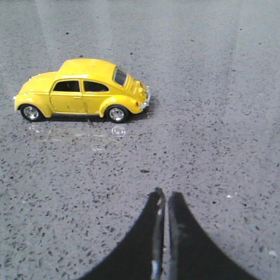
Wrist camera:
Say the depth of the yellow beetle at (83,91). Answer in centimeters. ~22.4cm
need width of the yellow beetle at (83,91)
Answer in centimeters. ~4.9cm
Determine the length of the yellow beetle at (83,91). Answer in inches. ~4.2in
